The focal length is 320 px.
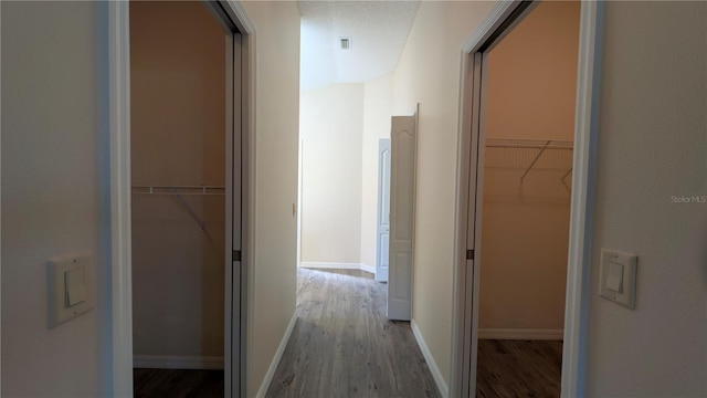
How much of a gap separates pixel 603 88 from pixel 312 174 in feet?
15.7

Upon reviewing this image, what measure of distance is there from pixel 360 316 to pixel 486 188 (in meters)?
1.83

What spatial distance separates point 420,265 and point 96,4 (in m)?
2.77

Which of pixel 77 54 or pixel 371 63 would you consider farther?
pixel 371 63

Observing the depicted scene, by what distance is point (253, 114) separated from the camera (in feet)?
5.61

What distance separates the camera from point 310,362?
2508mm

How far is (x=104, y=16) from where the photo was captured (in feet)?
2.19

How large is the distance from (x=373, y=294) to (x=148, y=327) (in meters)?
2.54

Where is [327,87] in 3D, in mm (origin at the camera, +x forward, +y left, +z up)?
(5332, 428, 1832)

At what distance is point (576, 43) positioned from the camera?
9.52ft

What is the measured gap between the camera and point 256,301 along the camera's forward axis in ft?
5.99

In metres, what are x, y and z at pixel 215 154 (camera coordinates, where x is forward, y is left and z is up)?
(2.32, 0.99, 0.32)

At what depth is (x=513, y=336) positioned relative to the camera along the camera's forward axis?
301 centimetres

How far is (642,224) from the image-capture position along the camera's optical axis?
2.25 ft

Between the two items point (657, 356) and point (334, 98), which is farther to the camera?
point (334, 98)

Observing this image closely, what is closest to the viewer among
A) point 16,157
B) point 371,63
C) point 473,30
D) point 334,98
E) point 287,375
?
point 16,157

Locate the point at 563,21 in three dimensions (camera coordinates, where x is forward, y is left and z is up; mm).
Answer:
(2891, -1883, 1586)

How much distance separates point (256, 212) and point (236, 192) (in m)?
0.16

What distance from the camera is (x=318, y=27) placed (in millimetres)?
3404

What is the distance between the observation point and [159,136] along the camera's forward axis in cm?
231

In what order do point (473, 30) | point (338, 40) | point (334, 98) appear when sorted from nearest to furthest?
point (473, 30), point (338, 40), point (334, 98)

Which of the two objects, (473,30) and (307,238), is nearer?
(473,30)

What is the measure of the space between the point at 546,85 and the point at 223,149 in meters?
2.81
